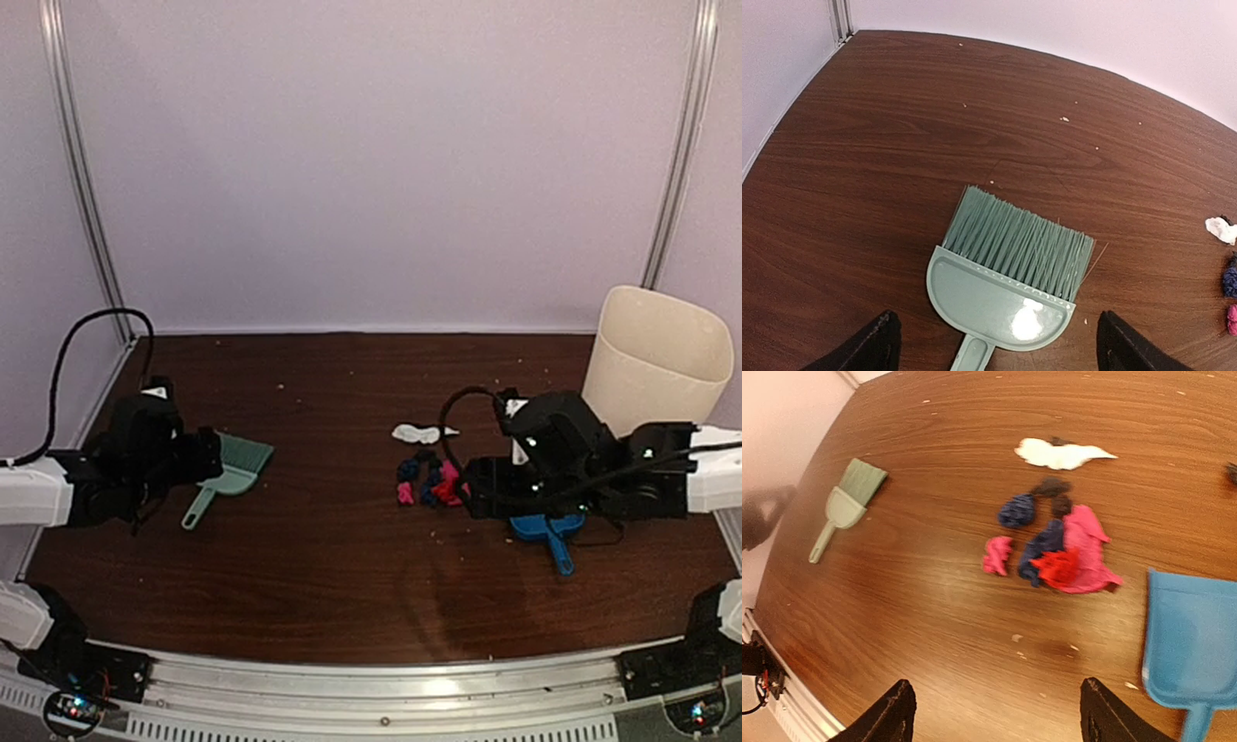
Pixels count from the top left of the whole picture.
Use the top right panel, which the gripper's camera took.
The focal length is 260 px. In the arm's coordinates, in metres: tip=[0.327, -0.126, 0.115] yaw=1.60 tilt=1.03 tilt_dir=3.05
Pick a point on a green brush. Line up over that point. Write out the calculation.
Green brush: pixel (1005, 270)
Where the gripper would land: (974, 336)
Gap right in the image ≈ 0.023 m
Gap up in the image ≈ 0.051 m
Image right, in the arm's axes = (cos(yaw), sin(yaw)) = (cos(1.60), sin(1.60)) = (-0.029, 1.000)
Image up, in the arm's axes = (-sin(yaw), cos(yaw)) = (-1.000, -0.029)
Move = gap right · image right + gap up · image up = 0.023 · (-0.029, 1.000) + 0.051 · (-1.000, -0.029) = (-0.052, 0.022) m
New position = tip + move = (0.327, -0.126) + (-0.052, 0.022) = (0.275, -0.104) m
Distance to move = √((-0.052)² + 0.022²) = 0.056 m
Lined up before moving (within 0.02 m)? 0.056 ≥ 0.02, so no
